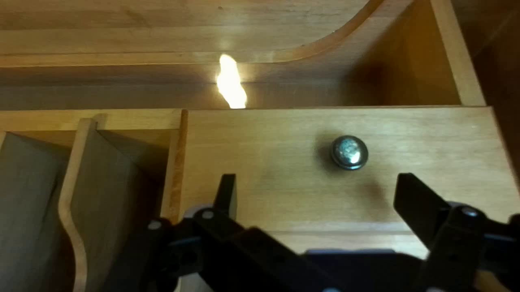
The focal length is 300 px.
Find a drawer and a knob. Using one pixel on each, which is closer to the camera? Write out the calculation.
Drawer: pixel (120, 166), depth ≈ 26.4 cm
Knob: pixel (349, 151), depth ≈ 17.2 cm
Depths: 17.2 < 26.4
Closer: knob
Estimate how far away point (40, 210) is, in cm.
25.9
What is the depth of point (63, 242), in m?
0.287
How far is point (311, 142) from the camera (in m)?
0.190
